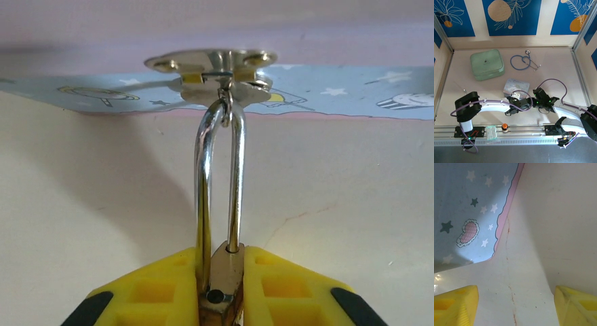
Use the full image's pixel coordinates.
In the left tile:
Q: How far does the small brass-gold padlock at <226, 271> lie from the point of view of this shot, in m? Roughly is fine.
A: 0.08 m.
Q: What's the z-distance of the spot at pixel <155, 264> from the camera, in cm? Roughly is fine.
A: 8 cm.
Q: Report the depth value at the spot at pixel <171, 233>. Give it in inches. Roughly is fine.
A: 5 in.
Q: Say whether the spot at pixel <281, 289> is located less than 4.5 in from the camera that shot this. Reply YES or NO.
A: YES.
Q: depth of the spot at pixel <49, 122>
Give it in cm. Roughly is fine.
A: 13 cm.
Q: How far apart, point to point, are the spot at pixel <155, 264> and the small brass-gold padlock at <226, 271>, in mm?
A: 22 mm.
